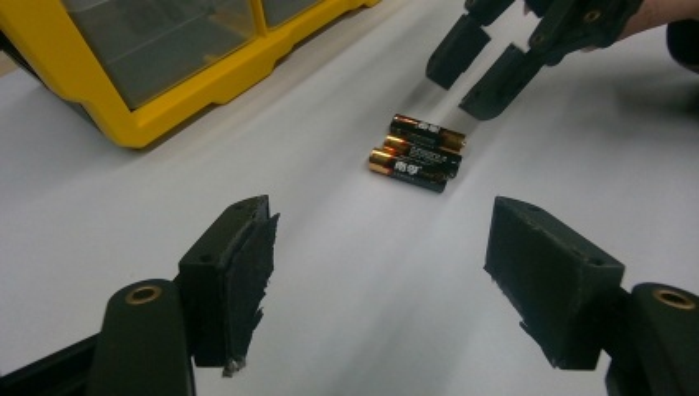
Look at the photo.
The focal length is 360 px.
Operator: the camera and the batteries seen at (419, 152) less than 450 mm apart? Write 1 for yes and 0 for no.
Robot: 1
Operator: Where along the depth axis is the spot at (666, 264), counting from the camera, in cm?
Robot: 19.1 cm
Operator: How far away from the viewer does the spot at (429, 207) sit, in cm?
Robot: 21.6 cm
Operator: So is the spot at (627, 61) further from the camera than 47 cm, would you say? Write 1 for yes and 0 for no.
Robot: 0
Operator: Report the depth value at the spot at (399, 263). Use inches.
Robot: 7.7 in
